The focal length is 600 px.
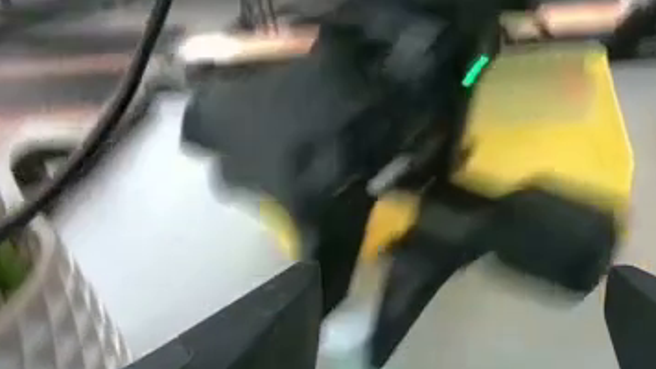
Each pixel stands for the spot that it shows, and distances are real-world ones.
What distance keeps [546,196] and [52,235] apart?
23.8 centimetres

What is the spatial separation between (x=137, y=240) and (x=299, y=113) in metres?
0.360

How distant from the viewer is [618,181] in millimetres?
333

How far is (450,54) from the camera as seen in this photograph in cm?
20.1

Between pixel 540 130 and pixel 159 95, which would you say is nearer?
pixel 540 130

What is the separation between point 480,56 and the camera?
8.36 inches

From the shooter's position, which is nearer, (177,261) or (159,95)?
(177,261)

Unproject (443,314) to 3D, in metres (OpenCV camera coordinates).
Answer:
(0.072, 0.080, 0.363)

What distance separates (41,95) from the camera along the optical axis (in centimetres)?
303.0

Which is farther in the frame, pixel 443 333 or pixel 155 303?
pixel 155 303

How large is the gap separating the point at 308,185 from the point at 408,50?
0.194 feet

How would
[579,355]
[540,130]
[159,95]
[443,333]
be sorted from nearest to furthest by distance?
1. [579,355]
2. [443,333]
3. [540,130]
4. [159,95]

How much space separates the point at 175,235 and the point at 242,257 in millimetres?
71

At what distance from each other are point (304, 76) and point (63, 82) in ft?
10.544

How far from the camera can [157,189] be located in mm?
558

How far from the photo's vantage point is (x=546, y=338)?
0.330 meters

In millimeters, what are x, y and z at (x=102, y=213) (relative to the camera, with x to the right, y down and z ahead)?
(-191, 25, 544)

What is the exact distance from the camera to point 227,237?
477 millimetres

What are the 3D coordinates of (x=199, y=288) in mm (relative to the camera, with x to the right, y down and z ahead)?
(-88, 73, 437)

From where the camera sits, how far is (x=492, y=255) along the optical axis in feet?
0.630

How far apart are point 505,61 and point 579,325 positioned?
9.61 inches

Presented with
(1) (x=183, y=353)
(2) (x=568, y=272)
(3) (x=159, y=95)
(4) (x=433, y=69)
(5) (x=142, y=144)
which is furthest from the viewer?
(3) (x=159, y=95)

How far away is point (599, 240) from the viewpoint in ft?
0.588
